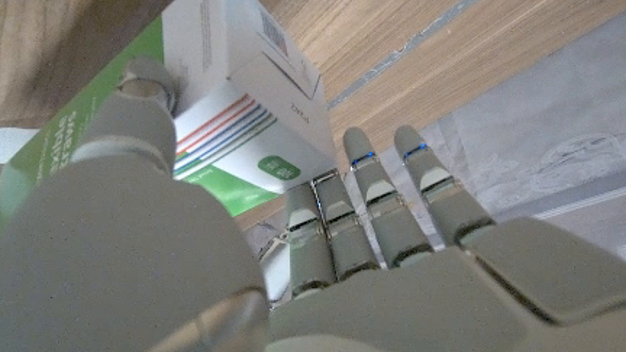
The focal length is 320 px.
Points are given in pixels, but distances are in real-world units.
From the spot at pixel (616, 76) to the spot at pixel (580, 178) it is 13.4 centimeters.
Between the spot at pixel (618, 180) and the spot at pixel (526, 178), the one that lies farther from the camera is the spot at pixel (526, 178).
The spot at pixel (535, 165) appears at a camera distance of 48.7 centimeters.
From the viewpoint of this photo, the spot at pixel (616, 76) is 44.1 centimeters away.
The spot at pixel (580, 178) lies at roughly 45.1 centimeters from the camera.
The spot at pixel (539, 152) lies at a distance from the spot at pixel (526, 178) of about 4.0 centimeters.
